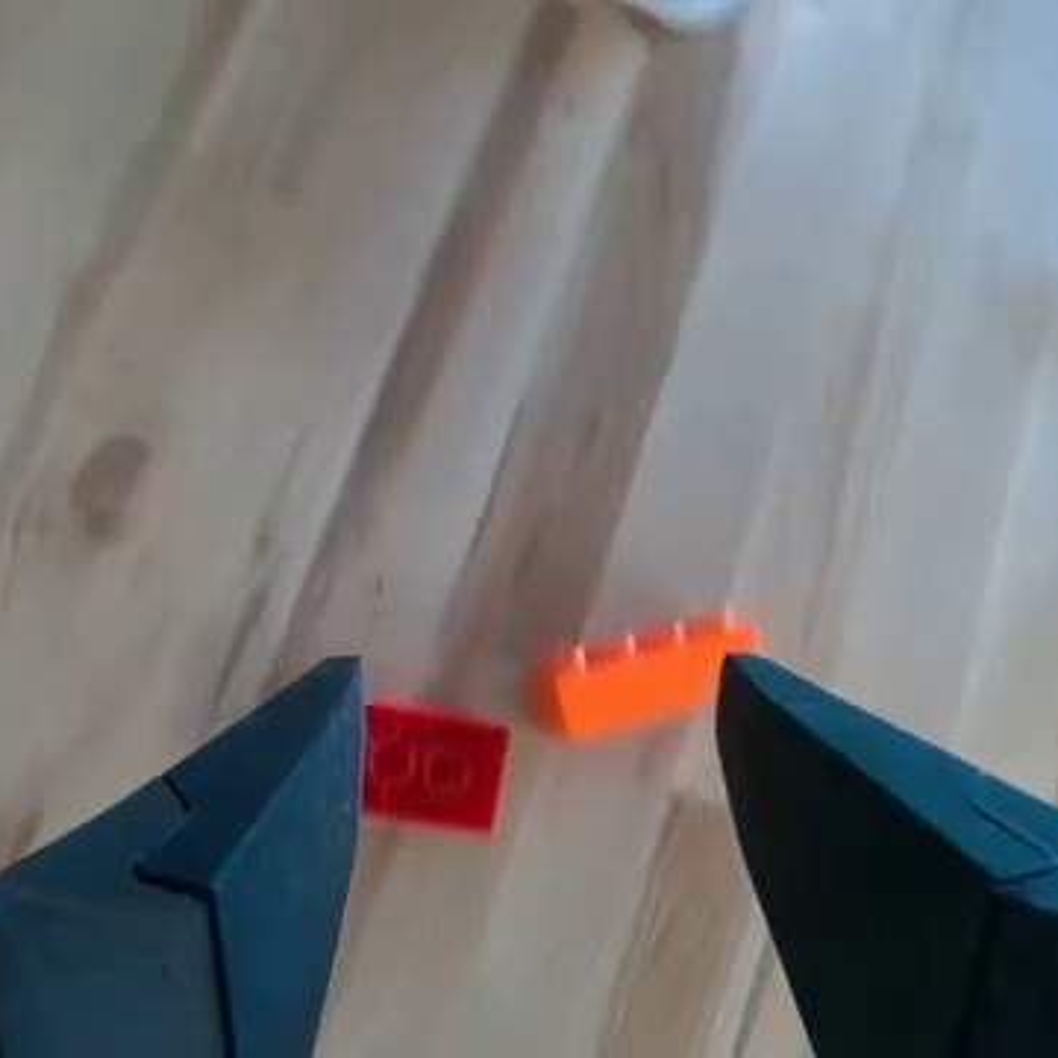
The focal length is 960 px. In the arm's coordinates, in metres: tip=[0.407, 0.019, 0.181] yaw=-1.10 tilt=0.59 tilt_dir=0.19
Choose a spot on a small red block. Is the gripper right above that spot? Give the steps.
Small red block: at (436, 768)
Going straight down, the gripper lands at: (379, 720)
Gap right in the image ~ 0.016 m
Gap up in the image ~ -0.014 m
Image right, in the arm's axes = (cos(yaw), sin(yaw)) = (cos(-1.10), sin(-1.10)) = (0.454, -0.891)
Image up, in the arm's axes = (-sin(yaw), cos(yaw)) = (0.891, 0.454)
Move = gap right * image right + gap up * image up = 0.016 * (0.454, -0.891) + (-0.014) * (0.891, 0.454) = (-0.005, -0.021) m
Goal = tip + move = (0.407, 0.019) + (-0.005, -0.021) = (0.402, -0.002) m
Length of the move = sqrt((-0.005)**2 + (-0.021)**2) = 0.022 m
Lined up (within 0.02 m)? 0.022 >= 0.02, so no
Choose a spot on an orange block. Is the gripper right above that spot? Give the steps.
Orange block: at (645, 674)
Going straight down, the gripper lands at: (379, 720)
Gap right in the image ~ 0.075 m
Gap up in the image ~ 0.012 m
Image right, in the arm's axes = (cos(yaw), sin(yaw)) = (cos(-1.10), sin(-1.10)) = (0.454, -0.891)
Image up, in the arm's axes = (-sin(yaw), cos(yaw)) = (0.891, 0.454)
Move = gap right * image right + gap up * image up = 0.075 * (0.454, -0.891) + 0.012 * (0.891, 0.454) = (0.045, -0.061) m
Goal = tip + move = (0.407, 0.019) + (0.045, -0.061) = (0.452, -0.042) m
Length of the move = sqrt(0.045**2 + (-0.061)**2) = 0.076 m
Lined up (within 0.02 m)? 0.076 >= 0.02, so no
